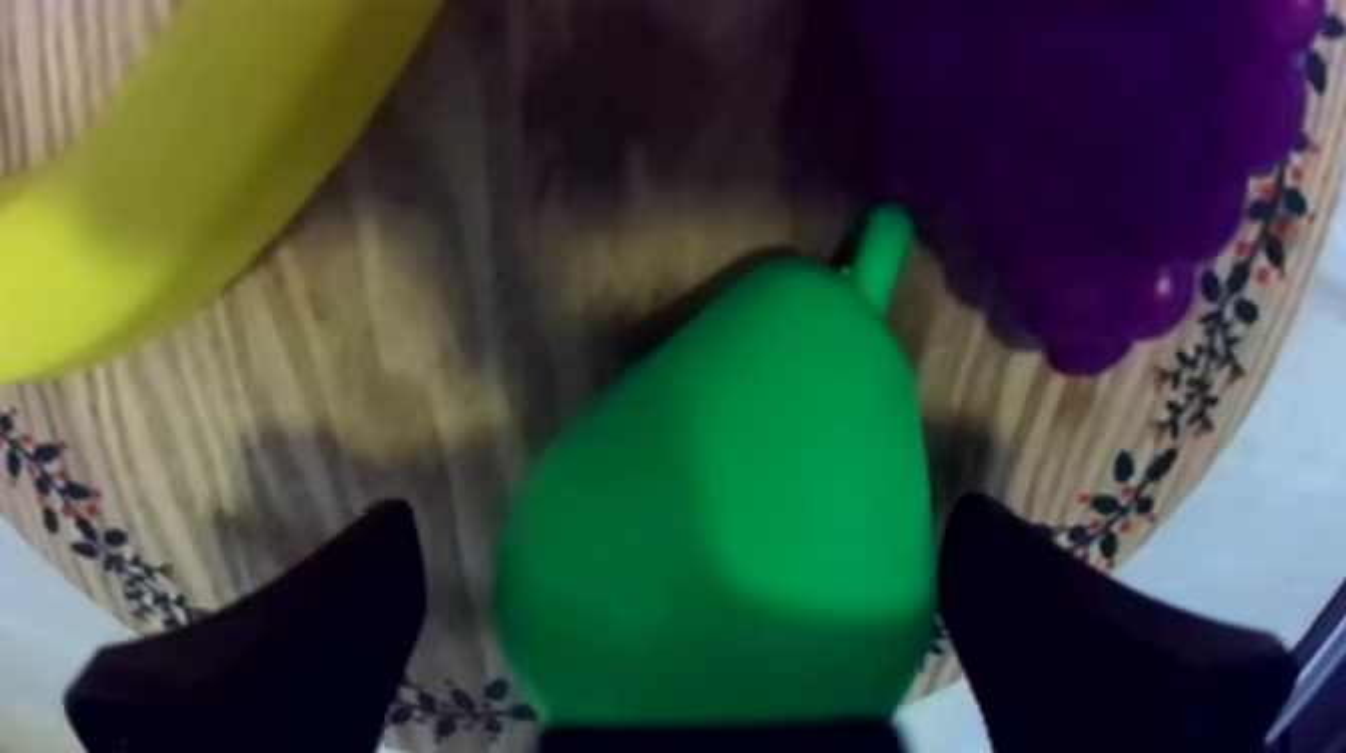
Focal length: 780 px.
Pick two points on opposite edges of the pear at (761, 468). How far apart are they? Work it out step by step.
Real span ≈ 6.2 cm
Edges: (526, 478), (926, 461)
Span in pixels = √((926 − 526)² + (478 − 461)²) = 400 px
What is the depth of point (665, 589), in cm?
10.1
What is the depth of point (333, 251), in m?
0.13
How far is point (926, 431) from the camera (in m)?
0.15
